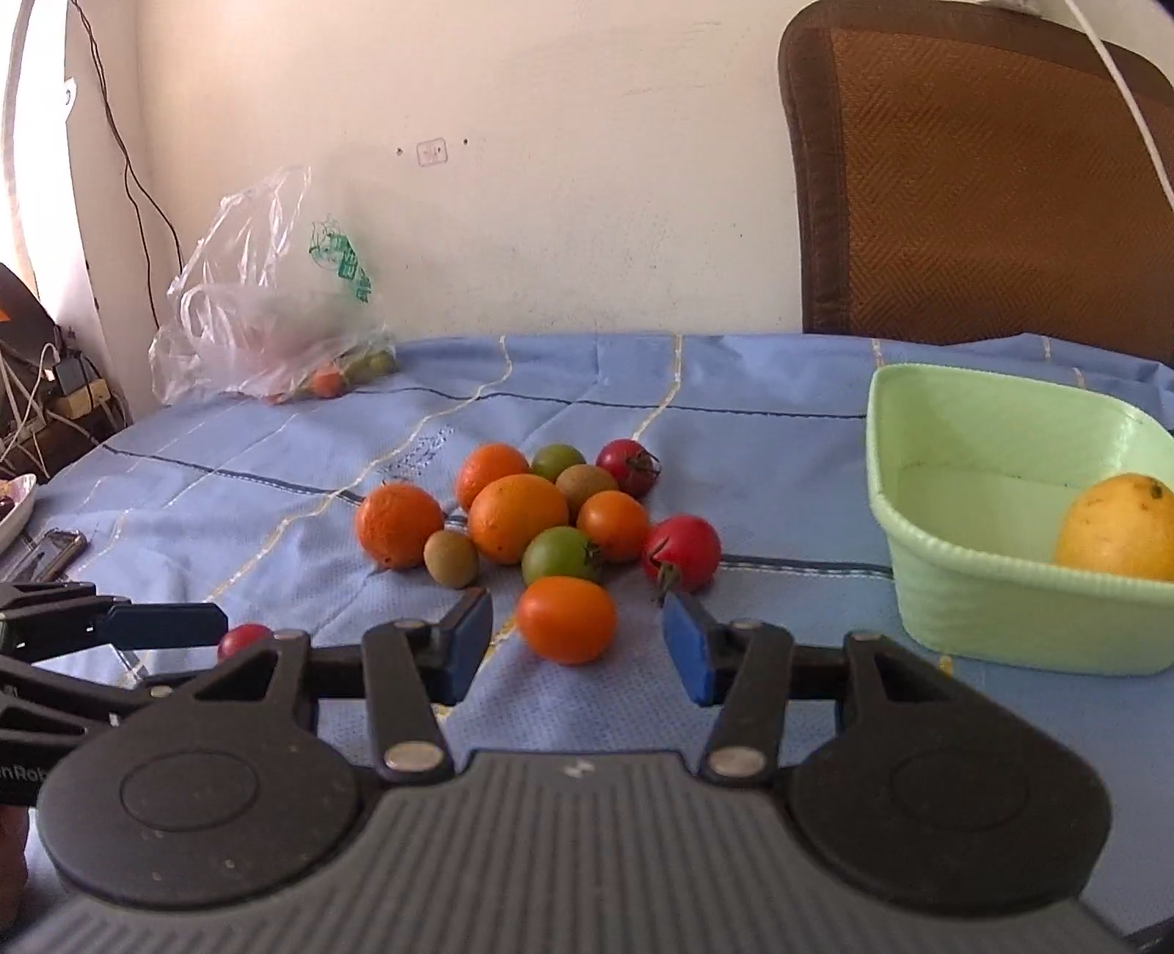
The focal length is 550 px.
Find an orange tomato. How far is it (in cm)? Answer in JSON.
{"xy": [564, 617], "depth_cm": 16.9}
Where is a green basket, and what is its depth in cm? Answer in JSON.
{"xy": [980, 461], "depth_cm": 23.2}
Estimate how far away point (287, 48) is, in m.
0.410
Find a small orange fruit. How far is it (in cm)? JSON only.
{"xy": [397, 518], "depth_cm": 21.8}
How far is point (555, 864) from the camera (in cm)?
4.2
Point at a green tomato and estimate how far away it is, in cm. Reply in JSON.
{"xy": [560, 551], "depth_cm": 19.4}
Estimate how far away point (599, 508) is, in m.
0.214
